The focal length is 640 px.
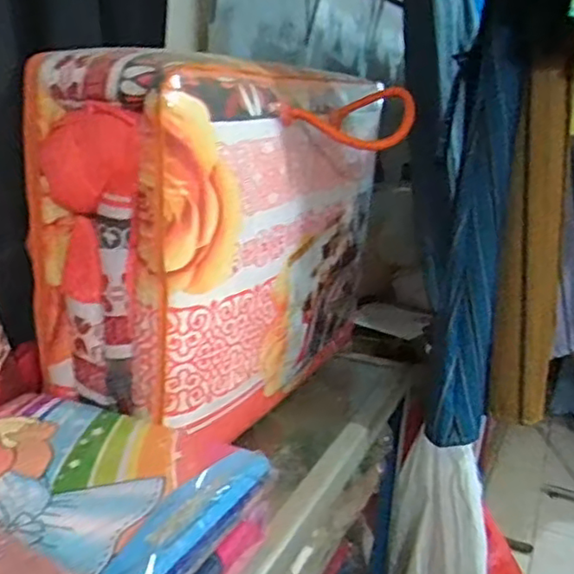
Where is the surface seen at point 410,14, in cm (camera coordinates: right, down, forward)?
(20.6, -45.2, 105.2)

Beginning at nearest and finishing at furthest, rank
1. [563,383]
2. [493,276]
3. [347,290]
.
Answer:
1. [493,276]
2. [347,290]
3. [563,383]

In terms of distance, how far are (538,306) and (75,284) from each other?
0.53 m

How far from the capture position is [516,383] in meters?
0.79

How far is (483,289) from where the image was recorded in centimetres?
77.0

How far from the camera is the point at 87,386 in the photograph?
0.68 m

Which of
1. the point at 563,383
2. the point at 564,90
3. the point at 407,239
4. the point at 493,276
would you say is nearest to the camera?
the point at 564,90

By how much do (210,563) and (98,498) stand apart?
0.348 feet

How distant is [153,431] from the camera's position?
2.010 feet

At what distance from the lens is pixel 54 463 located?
563 millimetres

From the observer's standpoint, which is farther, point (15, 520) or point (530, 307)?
point (530, 307)

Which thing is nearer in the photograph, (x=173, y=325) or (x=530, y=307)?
(x=173, y=325)

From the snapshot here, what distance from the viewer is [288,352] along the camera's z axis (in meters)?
0.82

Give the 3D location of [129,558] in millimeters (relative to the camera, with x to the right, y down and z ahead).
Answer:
(-112, 194, 460)

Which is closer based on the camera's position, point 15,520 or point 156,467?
point 15,520

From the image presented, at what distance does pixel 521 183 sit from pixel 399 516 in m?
0.66

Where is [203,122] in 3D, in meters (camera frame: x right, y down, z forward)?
(-0.076, -0.149, 0.586)

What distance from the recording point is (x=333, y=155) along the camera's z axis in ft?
2.58

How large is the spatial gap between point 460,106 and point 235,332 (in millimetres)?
438

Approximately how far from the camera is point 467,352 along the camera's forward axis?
0.80 meters

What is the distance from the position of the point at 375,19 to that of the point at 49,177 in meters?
1.40

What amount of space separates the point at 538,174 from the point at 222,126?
0.37 metres

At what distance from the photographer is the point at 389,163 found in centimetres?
124.8
